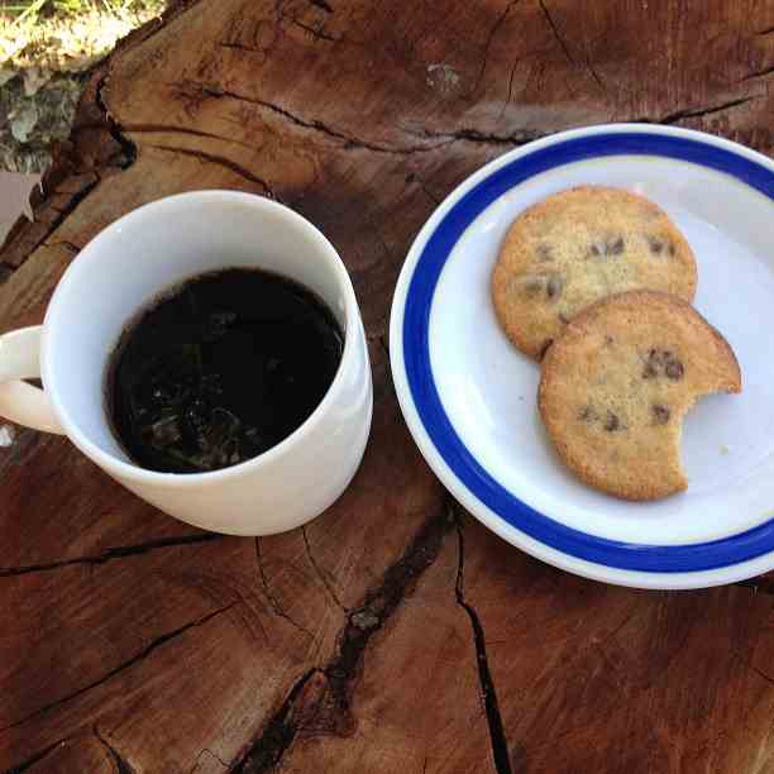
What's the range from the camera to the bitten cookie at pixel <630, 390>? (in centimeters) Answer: 39.8
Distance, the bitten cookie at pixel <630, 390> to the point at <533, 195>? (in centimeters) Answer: 7.7
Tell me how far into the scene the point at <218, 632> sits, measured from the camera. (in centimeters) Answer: 39.2
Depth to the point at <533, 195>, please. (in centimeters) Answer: 43.2
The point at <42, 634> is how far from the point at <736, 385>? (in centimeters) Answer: 22.3
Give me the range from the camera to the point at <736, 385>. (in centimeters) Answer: 39.8
